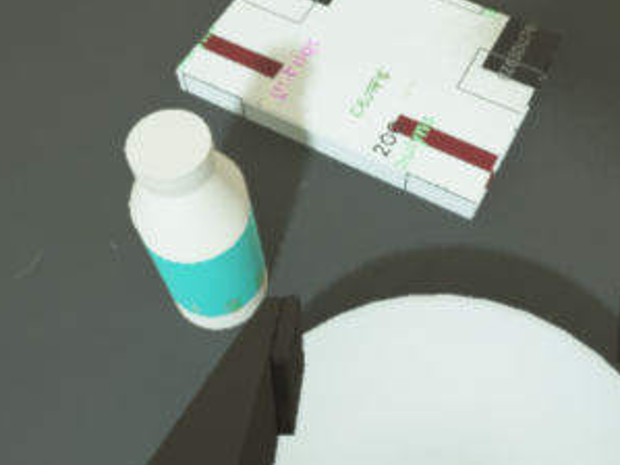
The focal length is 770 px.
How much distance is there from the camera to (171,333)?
14.80 inches

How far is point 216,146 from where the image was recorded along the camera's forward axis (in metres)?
0.424

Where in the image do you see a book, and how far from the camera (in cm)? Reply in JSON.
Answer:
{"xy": [374, 71], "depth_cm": 42.1}

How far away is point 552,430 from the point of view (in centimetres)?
33.0

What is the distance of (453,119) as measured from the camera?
1.322 ft

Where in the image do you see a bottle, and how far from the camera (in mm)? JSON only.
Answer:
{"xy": [195, 219], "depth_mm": 291}

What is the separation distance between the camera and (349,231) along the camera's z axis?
0.395 metres

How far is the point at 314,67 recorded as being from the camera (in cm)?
42.4
